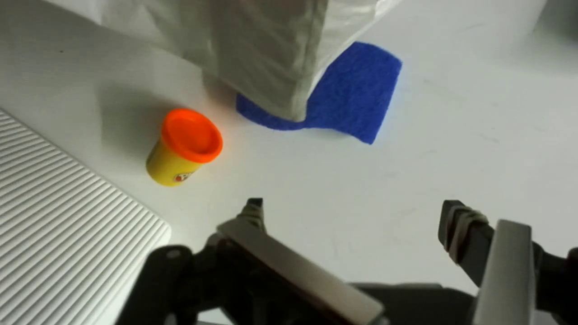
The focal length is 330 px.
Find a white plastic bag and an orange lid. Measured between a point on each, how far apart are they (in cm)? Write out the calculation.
White plastic bag: pixel (265, 43), depth ≈ 14.6 cm
Orange lid: pixel (191, 134), depth ≈ 26.5 cm
Difference across the image ≈ 7.4 cm
Depth difference = 26.5 − 14.6 = 11.9 cm
Straight-line distance = √(difference across the image² + depth difference²) = √(7.4² + 11.9²) = 14.0 cm
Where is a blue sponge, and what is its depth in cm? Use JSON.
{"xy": [350, 98], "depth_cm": 23.8}
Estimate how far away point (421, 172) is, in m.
0.280
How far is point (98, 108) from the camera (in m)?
0.307
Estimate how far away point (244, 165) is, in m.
0.307
